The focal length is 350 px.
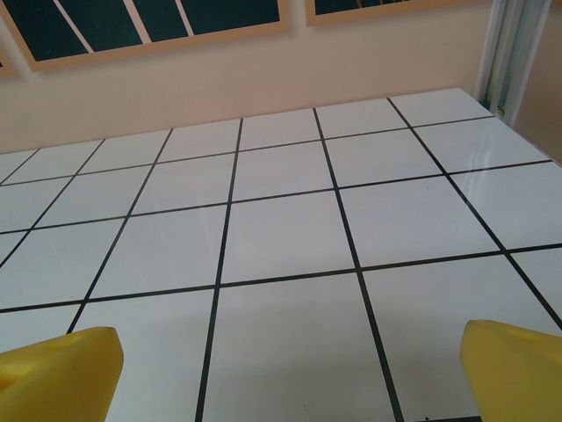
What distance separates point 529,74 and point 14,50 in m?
0.63

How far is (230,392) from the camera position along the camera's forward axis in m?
0.19

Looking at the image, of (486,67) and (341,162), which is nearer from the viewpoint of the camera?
(341,162)

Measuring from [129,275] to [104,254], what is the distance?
42mm

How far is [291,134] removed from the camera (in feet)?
1.38

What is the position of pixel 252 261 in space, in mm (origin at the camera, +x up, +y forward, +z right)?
(-35, 261, -21)

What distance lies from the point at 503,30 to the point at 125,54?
46.1cm

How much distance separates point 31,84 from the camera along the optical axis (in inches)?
17.64

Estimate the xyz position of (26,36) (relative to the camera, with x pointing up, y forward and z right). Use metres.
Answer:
(0.214, 0.414, -0.306)

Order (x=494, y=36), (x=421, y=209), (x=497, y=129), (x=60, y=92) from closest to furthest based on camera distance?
(x=421, y=209), (x=497, y=129), (x=494, y=36), (x=60, y=92)

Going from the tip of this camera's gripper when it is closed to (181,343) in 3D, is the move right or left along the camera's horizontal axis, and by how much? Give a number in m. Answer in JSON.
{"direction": "left", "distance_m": 0.064}

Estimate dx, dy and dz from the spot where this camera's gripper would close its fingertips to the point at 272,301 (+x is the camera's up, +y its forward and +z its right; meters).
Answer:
(-0.023, 0.137, -0.007)

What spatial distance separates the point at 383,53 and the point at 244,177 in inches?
9.80

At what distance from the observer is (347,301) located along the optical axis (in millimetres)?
221

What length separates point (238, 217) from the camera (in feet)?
1.01

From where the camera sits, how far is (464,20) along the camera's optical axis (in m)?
0.42

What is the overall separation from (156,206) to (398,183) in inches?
9.05

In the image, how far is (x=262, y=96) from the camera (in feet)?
1.53

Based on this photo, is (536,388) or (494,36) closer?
(536,388)

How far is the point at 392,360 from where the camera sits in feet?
0.62

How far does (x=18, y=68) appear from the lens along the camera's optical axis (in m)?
0.44

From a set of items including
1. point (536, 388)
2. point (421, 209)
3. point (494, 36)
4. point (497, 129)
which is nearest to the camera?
point (536, 388)

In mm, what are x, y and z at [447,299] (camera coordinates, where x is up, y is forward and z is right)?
(-52, 213, 103)

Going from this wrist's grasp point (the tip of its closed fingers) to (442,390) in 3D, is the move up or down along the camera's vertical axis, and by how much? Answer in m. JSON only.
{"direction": "down", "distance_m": 0.054}

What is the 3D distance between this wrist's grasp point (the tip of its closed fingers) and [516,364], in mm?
52

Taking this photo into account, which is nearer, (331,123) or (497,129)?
(497,129)

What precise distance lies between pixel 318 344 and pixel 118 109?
0.42 m
